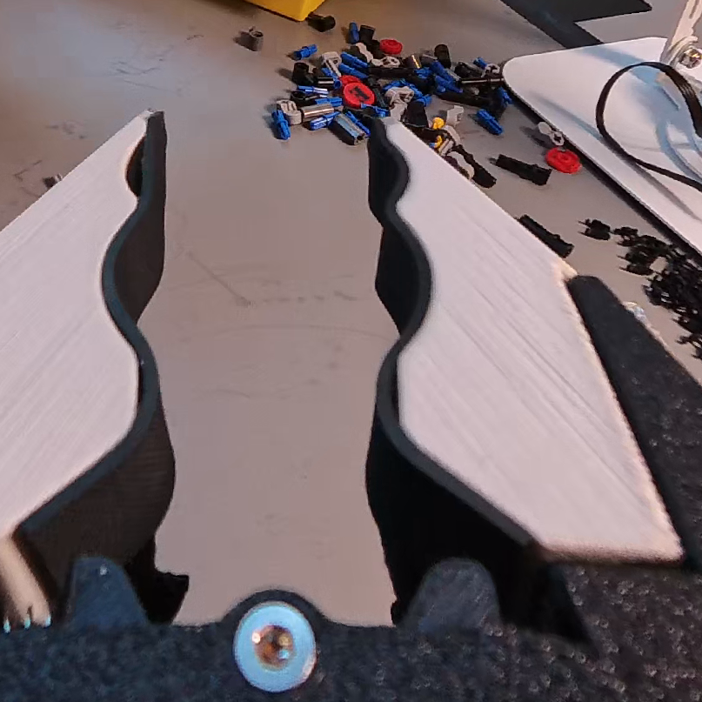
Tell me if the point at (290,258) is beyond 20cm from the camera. Yep
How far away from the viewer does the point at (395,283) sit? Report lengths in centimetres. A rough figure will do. 11cm
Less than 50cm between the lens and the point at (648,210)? Yep
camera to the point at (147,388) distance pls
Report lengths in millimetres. 78mm
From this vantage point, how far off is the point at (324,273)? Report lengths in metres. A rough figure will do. 0.26m
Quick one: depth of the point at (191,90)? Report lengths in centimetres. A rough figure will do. 31cm
